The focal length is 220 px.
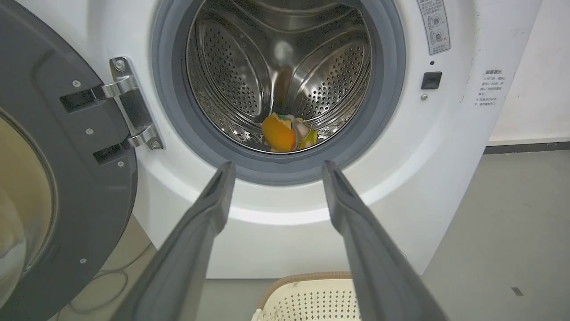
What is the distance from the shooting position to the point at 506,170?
80.4cm

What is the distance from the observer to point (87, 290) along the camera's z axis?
1.929 ft

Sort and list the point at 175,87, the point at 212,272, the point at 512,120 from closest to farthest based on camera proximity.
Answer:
the point at 175,87
the point at 212,272
the point at 512,120

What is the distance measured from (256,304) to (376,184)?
408 mm

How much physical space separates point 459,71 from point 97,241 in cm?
55.5

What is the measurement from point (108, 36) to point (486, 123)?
1.707ft

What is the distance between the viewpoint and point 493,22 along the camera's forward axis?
0.744 feet

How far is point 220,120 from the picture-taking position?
1.539 ft

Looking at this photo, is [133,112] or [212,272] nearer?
[133,112]

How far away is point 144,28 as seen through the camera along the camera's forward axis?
26.8 centimetres

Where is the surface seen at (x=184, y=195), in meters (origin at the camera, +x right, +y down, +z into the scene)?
(-0.182, 0.074, 0.399)

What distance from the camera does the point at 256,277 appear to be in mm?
540

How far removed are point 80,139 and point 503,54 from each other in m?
0.524

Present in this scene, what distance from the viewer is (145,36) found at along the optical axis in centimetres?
27.3

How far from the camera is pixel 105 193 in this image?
300 millimetres

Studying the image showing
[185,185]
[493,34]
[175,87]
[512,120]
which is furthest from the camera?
[512,120]

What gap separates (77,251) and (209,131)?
10.40 inches

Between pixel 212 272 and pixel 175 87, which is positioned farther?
pixel 212 272

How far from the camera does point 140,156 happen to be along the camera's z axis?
35.8 centimetres

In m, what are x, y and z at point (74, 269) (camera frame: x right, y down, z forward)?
(-0.305, 0.167, 0.302)

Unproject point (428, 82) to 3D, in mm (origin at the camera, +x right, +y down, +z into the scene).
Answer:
(194, -97, 285)

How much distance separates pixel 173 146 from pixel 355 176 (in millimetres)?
312

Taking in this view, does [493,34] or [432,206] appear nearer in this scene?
[493,34]
